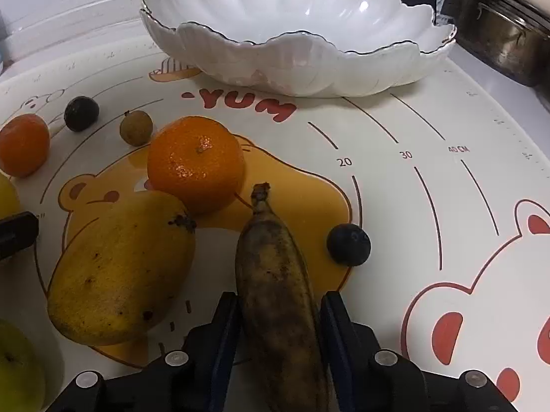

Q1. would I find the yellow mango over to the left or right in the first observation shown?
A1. left

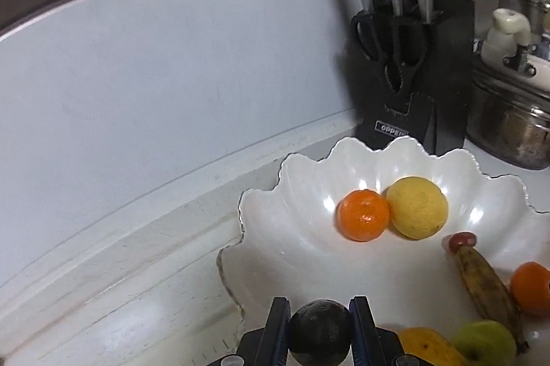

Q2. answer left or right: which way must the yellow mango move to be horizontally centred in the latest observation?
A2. left

